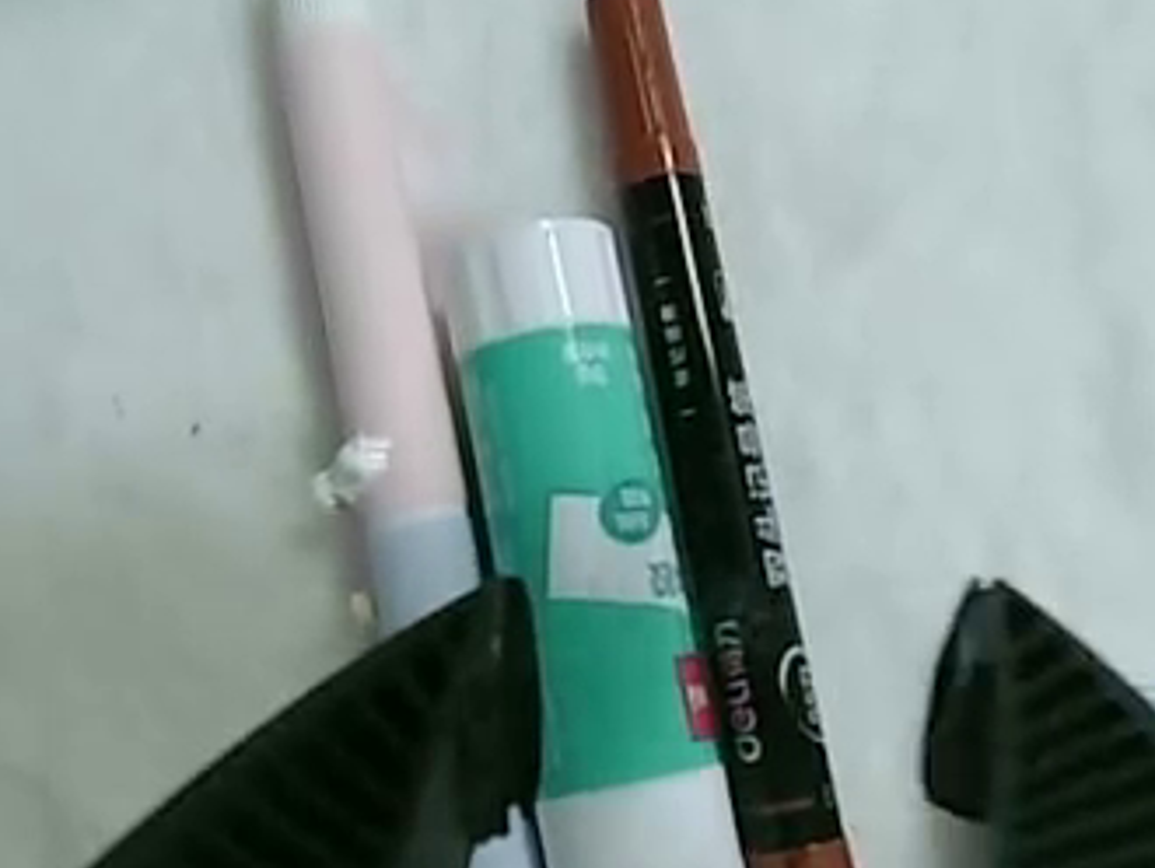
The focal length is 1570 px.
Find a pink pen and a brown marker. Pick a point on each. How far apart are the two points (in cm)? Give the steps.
Pink pen: pixel (348, 323), depth ≈ 18.3 cm
Brown marker: pixel (715, 502), depth ≈ 17.6 cm
Difference in the image plane ≈ 4.7 cm
Depth difference = 18.3 - 17.6 = 0.7 cm
Straight-line distance = √(difference in the image plane² + depth difference²) = √(4.7² + 0.7²) = 4.8 cm
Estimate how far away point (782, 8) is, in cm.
19.8
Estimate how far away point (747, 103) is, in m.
0.195
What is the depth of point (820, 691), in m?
0.181
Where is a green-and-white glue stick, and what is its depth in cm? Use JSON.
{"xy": [603, 677], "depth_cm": 16.6}
